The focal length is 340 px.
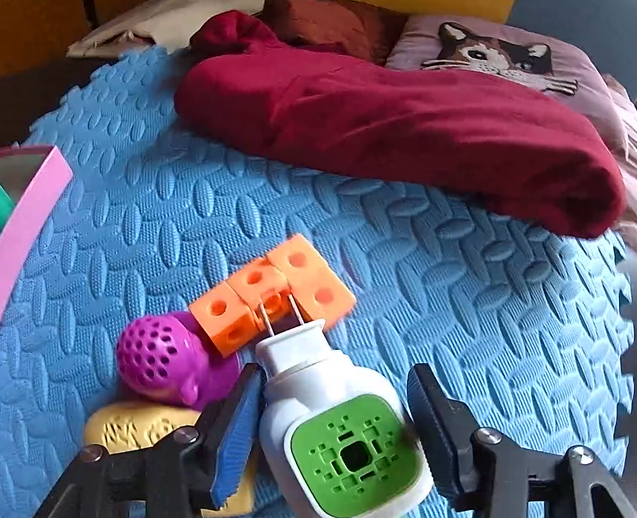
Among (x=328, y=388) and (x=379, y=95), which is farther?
(x=379, y=95)

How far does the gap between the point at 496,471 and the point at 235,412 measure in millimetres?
70

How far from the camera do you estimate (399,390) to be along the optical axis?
5.57 inches

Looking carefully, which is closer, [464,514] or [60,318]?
[464,514]

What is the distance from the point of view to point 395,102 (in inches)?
7.39

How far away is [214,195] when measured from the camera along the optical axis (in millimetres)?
190

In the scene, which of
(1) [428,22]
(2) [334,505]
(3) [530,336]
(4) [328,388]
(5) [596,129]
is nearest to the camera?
(2) [334,505]

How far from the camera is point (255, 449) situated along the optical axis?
0.393 ft

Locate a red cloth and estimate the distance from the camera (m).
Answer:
(398,119), 0.178 m

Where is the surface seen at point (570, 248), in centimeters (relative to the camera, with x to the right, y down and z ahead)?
(18.8, -1.1, 19.8)

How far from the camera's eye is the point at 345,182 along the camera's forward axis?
0.203 m

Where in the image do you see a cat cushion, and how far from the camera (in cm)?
(496, 54), 42.0 cm

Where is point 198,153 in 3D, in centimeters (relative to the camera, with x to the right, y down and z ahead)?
(-8.1, -7.2, 20.8)

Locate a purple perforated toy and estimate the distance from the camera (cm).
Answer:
(161, 364), 9.8 cm

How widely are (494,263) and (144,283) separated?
7.83 inches

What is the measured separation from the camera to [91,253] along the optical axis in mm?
164

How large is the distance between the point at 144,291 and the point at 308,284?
0.087 metres

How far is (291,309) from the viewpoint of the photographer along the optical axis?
0.474 feet

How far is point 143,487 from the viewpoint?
6.0 centimetres

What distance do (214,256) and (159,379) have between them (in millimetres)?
82
